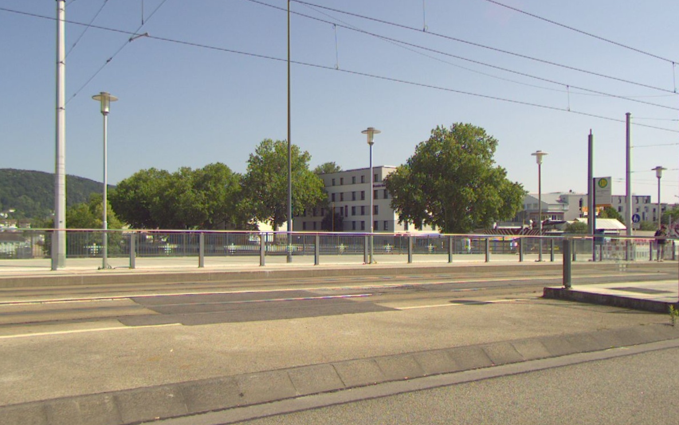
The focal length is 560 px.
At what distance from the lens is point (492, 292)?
11.4 meters

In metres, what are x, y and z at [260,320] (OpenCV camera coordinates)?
(-1.04, 1.36, 7.31)

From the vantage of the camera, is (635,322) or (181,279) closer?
(635,322)

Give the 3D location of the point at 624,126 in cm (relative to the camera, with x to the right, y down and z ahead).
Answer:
(1966, -572, 4182)

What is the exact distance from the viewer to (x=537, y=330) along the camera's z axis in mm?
7253

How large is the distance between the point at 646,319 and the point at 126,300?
7.76m

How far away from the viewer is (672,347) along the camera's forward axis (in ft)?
24.2

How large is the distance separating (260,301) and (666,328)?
5919mm

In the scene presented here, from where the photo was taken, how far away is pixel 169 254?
25799 millimetres

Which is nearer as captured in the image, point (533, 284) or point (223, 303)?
point (223, 303)

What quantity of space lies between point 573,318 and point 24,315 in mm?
7654

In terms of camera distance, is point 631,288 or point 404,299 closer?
point 404,299

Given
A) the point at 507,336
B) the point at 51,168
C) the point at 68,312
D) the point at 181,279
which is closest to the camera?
the point at 507,336

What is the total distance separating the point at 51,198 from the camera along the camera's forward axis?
19897 millimetres

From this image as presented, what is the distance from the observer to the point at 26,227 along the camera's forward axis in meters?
23.3

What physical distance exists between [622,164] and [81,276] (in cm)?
3944

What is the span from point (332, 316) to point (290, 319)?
0.69m

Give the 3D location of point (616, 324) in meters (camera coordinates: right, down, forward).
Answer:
(3.71, 1.46, 8.06)

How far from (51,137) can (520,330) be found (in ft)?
61.0

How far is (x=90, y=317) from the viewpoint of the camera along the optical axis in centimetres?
703

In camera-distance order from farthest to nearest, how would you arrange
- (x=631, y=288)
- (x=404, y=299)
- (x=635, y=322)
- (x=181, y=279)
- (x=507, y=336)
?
(x=181, y=279) → (x=631, y=288) → (x=404, y=299) → (x=635, y=322) → (x=507, y=336)

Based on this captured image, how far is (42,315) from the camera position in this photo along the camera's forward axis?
7.21 meters

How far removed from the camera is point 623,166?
137ft
